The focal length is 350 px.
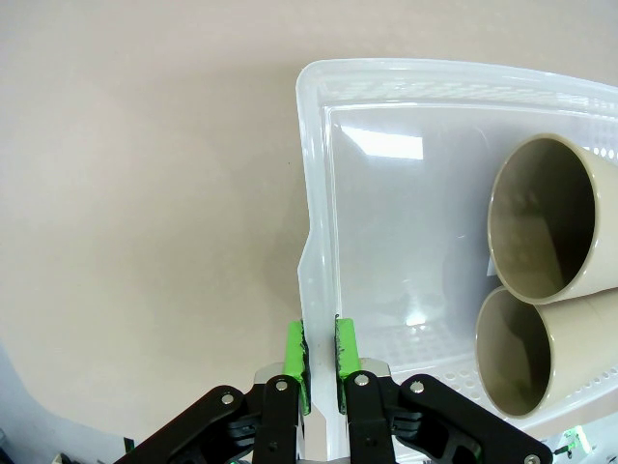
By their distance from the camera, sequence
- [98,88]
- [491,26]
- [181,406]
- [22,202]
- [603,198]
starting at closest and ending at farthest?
[603,198] → [491,26] → [98,88] → [22,202] → [181,406]

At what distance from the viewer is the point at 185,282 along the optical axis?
251mm

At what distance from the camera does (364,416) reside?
0.085 m

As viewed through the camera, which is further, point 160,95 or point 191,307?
point 191,307

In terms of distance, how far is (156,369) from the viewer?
0.288 metres

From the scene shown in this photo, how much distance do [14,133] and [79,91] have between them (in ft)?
0.297

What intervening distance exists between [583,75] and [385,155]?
166 millimetres

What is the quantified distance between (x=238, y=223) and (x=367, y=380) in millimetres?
154

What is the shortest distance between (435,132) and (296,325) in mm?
132

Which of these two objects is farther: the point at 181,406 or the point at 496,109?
the point at 181,406

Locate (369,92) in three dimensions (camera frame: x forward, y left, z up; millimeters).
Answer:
(157, -29, 70)

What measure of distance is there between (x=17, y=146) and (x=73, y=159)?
7.4 cm

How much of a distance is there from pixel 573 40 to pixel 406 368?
274mm

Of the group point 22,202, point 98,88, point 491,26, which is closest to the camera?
point 491,26

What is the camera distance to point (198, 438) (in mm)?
81

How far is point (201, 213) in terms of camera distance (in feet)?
0.752

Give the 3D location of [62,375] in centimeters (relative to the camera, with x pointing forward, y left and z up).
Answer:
(31.5, 29.0, -16.3)

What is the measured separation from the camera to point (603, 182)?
112mm

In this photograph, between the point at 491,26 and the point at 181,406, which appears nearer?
the point at 491,26

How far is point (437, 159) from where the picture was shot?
0.627 ft

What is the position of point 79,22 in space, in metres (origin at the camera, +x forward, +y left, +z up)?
(0.181, 0.167, 0.156)

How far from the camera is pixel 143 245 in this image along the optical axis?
0.242m

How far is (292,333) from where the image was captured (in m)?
0.133
